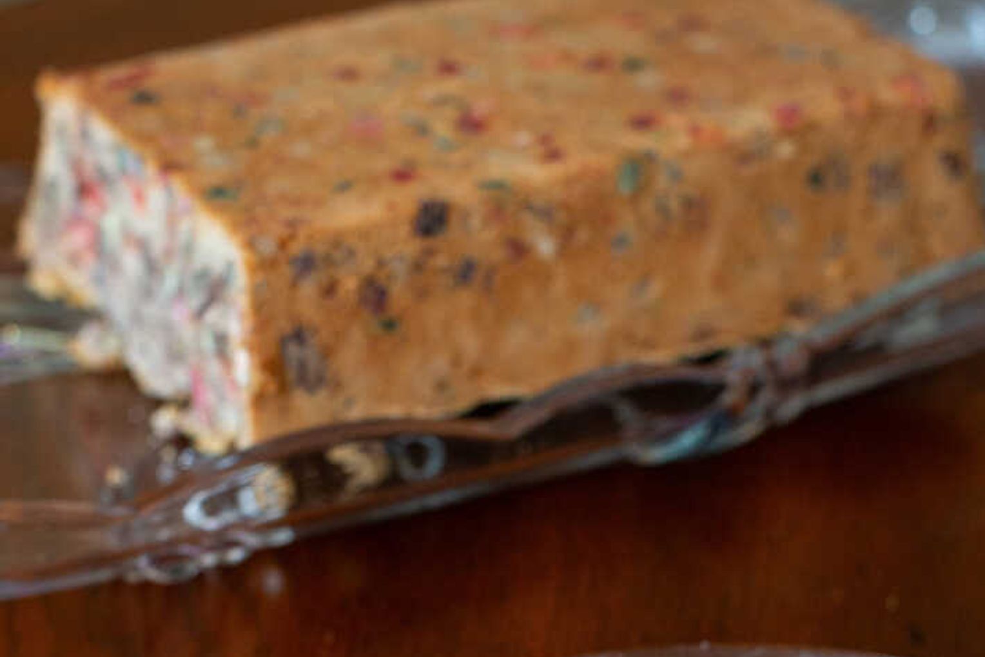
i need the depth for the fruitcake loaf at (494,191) 25.1 inches
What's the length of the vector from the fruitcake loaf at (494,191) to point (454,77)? 2.4 inches
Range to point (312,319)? 24.5 inches
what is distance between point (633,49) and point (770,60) 1.2 inches
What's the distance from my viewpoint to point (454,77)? 27.0 inches
